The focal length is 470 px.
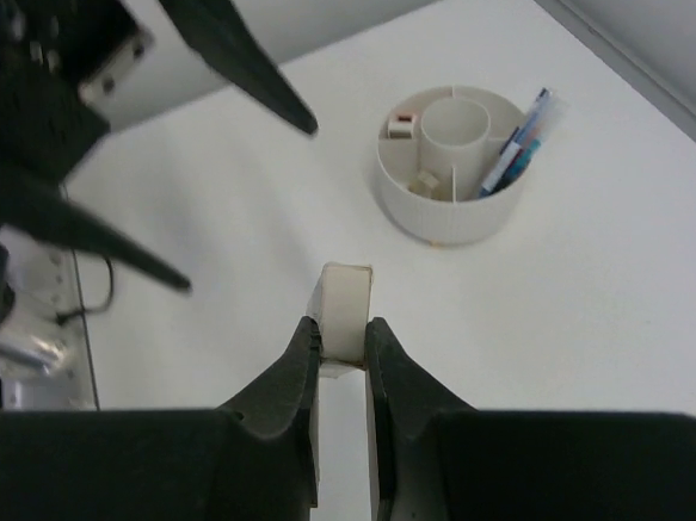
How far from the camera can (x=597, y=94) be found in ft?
1.846

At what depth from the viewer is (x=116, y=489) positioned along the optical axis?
1.23 inches

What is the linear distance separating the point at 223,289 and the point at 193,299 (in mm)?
34

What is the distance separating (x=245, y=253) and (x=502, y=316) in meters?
0.278

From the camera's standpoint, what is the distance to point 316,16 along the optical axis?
2.391 ft

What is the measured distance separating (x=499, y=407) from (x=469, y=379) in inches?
1.34

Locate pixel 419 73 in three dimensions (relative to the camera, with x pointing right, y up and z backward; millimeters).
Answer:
(95, 249, -619)

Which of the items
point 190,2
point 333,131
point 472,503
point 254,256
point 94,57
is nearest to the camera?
point 472,503

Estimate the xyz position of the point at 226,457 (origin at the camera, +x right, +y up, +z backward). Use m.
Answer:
(-0.011, -0.017, -0.041)

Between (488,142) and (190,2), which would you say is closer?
(190,2)

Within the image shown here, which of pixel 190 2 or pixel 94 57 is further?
pixel 94 57

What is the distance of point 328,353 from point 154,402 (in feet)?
1.259

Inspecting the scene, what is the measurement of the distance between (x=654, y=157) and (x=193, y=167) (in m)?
0.540

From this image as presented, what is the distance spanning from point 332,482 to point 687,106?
23.13 inches

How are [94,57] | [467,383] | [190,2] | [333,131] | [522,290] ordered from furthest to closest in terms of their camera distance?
[333,131], [522,290], [467,383], [94,57], [190,2]

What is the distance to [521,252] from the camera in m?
0.478

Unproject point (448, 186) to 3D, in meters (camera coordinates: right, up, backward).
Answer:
(0.094, 0.069, -0.439)

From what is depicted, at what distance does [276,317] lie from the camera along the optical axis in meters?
0.480

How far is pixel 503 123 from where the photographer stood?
18.14 inches

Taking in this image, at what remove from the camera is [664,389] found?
0.400 meters

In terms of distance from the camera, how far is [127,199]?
583 mm

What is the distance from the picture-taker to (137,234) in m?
0.555

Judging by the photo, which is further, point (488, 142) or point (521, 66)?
point (521, 66)
